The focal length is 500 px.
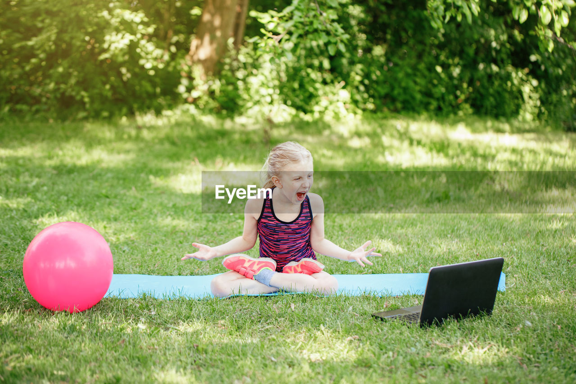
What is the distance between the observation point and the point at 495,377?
256 centimetres

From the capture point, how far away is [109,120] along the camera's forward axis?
10.5 metres

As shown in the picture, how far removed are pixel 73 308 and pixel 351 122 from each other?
28.7 feet

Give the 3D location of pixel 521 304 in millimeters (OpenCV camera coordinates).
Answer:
(1619, 778, 3482)

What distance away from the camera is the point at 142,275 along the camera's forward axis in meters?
4.15

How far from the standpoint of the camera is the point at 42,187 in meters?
6.51

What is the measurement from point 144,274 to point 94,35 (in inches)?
298

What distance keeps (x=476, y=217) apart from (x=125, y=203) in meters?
4.19

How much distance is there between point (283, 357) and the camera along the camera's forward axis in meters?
2.76

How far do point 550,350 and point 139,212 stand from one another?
176 inches

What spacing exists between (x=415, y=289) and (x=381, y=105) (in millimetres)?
9479

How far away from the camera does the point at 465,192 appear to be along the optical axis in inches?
263

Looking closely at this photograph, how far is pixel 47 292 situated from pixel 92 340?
1.64ft

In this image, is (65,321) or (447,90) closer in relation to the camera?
(65,321)

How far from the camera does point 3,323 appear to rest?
312cm

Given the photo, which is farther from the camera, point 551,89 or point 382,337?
point 551,89

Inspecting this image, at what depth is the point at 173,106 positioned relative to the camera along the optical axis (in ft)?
36.4

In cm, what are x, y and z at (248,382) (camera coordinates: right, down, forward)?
(-20, 95, 252)

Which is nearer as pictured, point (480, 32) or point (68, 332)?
point (68, 332)

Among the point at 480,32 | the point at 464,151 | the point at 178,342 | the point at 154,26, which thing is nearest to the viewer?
the point at 178,342

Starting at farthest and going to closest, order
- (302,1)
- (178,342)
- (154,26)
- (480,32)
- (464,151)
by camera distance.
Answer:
(480,32)
(154,26)
(464,151)
(302,1)
(178,342)

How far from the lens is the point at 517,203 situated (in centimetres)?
629

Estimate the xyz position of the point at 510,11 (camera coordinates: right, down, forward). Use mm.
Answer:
(5612, -4562, 12656)
